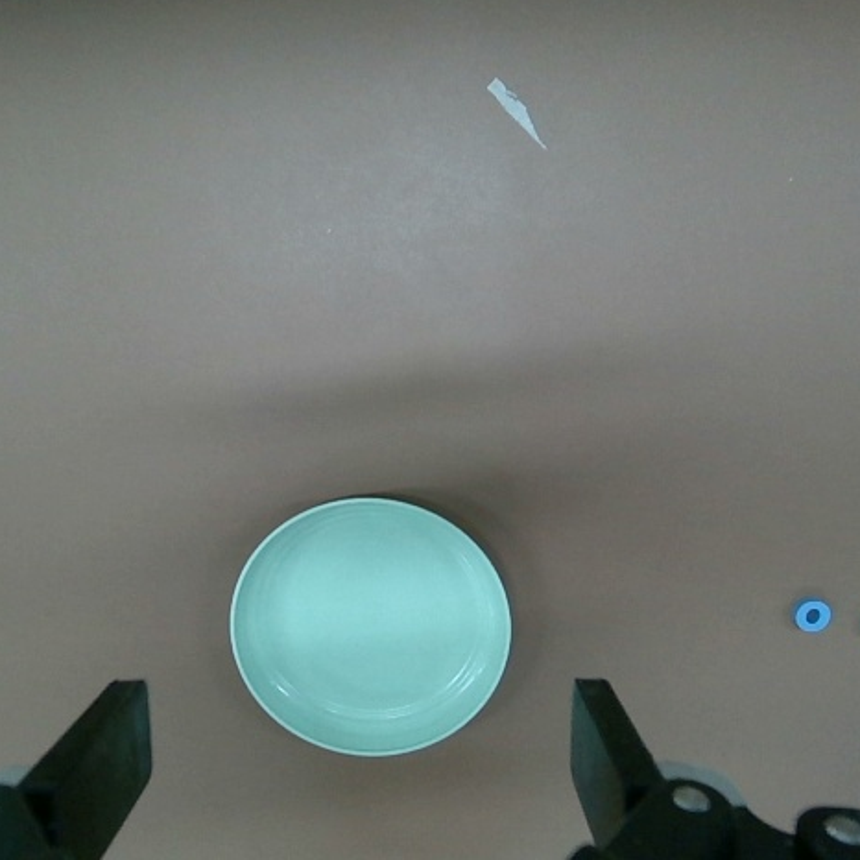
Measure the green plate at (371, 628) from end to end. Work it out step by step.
Real size ≈ 20.0 cm
Endpoints: (231, 627), (510, 627)
Apparent size = 510 - 231 = 279 px
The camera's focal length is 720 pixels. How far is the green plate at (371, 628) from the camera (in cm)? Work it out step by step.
Distance = focal length · real size / apparent size = 720 · 20.0 / 279 = 51.6 cm
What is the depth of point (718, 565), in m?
0.516
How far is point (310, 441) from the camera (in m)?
0.506
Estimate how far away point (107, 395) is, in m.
0.503
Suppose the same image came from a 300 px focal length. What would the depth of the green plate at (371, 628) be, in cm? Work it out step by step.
Distance = focal length · real size / apparent size = 300 · 20.0 / 279 = 21.5 cm
